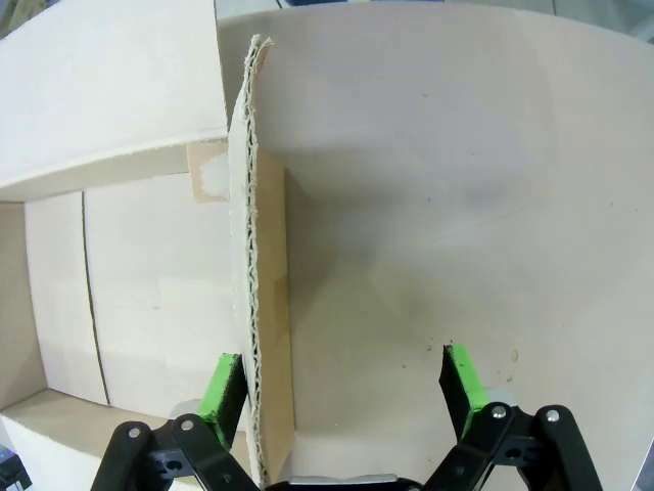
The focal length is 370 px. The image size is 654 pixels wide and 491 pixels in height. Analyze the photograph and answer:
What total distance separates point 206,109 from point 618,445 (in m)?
0.48

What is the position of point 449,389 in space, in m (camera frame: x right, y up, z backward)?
(0.045, -0.050, -0.125)

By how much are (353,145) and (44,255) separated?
1.213 ft

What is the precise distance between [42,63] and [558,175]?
1.395 feet

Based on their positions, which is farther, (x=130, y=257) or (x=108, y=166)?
(x=130, y=257)

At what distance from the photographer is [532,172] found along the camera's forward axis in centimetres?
26.5

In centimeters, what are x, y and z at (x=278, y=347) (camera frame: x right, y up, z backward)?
(-3.8, -7.1, -27.6)

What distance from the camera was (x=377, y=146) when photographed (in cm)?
28.4

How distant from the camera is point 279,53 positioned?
28.9 cm

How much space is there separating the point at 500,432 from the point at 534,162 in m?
0.25

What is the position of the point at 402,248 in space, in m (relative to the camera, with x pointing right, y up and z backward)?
(0.059, 0.005, -0.288)

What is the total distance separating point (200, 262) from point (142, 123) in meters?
0.14

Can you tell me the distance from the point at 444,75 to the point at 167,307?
0.32 meters

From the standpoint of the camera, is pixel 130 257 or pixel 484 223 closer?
pixel 484 223

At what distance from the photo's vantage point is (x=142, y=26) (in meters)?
0.18

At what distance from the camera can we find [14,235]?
0.33 meters

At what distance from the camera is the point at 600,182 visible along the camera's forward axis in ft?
0.84

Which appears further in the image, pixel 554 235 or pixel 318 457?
pixel 318 457

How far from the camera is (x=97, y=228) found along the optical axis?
0.33m

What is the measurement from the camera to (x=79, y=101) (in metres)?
0.20

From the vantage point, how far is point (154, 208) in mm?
316
